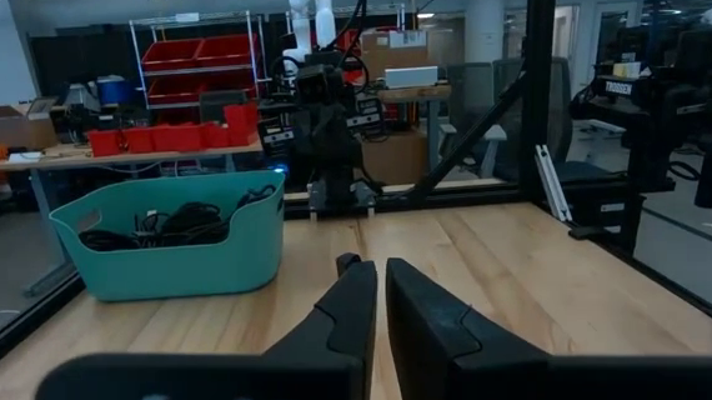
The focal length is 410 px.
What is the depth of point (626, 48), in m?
4.106
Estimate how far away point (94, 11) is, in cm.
398.3
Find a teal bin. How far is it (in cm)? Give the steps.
Position in the image: (231, 266)
Edge pixels: (64, 244), (282, 229)
Size in the image = sqrt((282 - 64)^2 + (244 - 229)^2) = 219 px
Actual size: about 25.6 cm
Depth = focal length * actual size / size in the image = 410 * 25.6 / 219 = 47.9 cm
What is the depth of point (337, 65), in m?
0.618
